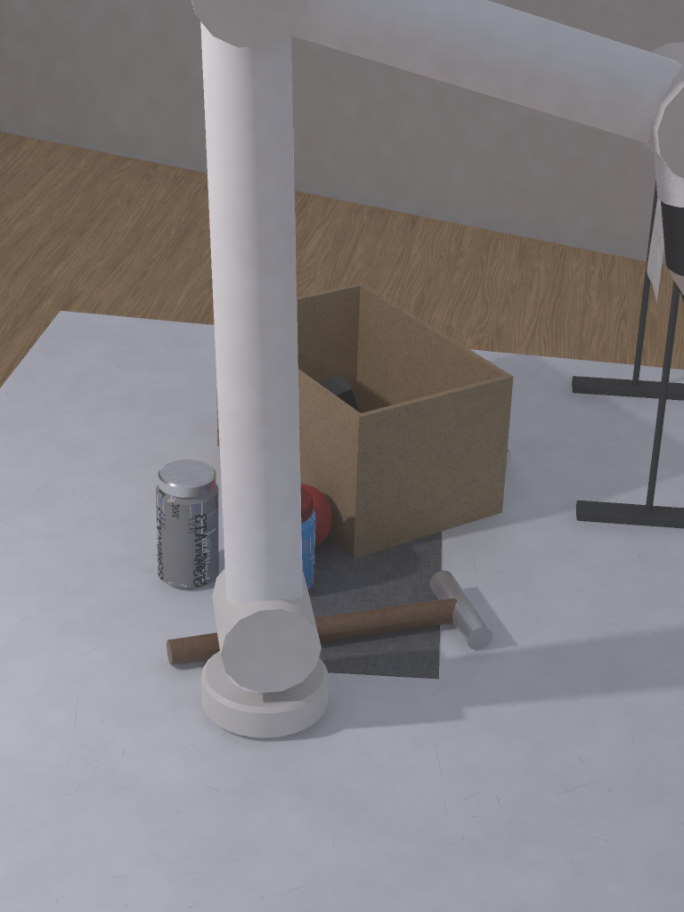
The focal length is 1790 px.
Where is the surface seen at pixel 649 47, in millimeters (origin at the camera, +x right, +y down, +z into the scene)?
(737, -978, 4299)

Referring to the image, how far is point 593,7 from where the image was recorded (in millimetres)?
4322

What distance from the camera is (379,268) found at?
4438mm

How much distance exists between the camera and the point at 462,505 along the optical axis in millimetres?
1985

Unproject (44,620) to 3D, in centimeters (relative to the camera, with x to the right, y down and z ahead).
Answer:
(-29.9, 16.5, 180.7)

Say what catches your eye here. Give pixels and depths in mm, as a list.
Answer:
- hammer (371,622): 1782 mm

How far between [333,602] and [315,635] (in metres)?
0.245

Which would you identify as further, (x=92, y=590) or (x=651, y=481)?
(x=651, y=481)

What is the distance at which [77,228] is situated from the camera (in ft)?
15.158

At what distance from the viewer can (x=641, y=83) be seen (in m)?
1.422

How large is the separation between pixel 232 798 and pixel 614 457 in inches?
30.75

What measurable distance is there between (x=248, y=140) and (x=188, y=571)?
58.7 cm

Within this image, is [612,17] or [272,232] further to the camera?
[612,17]

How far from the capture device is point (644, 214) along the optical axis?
4481mm

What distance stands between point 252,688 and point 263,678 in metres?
0.014

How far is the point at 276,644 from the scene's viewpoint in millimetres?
1604

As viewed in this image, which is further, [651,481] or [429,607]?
[651,481]

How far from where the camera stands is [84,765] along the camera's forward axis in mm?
1602
